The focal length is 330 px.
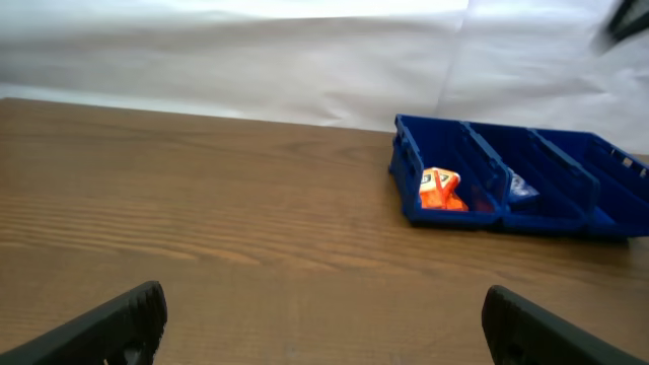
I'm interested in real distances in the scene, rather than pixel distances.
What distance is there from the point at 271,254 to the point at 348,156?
0.242 metres

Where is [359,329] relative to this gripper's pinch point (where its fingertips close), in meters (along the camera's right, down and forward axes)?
(0.034, 0.084, 0.174)

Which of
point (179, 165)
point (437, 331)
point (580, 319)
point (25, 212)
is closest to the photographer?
point (437, 331)

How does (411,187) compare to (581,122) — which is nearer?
(411,187)

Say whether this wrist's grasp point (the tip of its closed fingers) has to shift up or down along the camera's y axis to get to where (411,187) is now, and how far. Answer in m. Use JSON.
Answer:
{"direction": "up", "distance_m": 0.032}

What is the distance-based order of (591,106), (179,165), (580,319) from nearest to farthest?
(580,319) → (179,165) → (591,106)

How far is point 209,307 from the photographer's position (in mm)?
274

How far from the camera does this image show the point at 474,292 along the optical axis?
312 mm

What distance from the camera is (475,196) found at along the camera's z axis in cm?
39.9

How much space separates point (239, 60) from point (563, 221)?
51.5 cm

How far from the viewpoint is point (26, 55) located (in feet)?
1.861

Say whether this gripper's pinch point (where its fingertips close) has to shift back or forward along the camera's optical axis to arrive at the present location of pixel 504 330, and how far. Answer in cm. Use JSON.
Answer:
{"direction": "back", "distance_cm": 1.7}

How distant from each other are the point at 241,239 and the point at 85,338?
276mm

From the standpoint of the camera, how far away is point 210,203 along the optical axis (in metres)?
0.393

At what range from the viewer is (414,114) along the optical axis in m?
0.592

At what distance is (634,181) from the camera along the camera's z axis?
0.402 meters

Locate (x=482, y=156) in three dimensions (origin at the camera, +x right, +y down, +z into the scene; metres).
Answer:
(0.201, -0.033, 0.399)

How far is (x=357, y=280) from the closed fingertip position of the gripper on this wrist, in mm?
227

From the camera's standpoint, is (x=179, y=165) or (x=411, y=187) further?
(x=179, y=165)

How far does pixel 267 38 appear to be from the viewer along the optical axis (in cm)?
53.3

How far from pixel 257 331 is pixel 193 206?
0.182m

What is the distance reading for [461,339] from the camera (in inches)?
10.65

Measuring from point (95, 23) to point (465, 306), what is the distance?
0.669 meters

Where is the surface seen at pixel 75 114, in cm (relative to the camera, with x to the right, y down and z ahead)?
(-42.2, -12.1, 56.9)

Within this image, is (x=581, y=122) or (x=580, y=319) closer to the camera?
(x=580, y=319)

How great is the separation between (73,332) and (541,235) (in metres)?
0.458

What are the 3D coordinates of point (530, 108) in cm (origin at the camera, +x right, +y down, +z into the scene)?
(38.0, -13.3, 58.0)
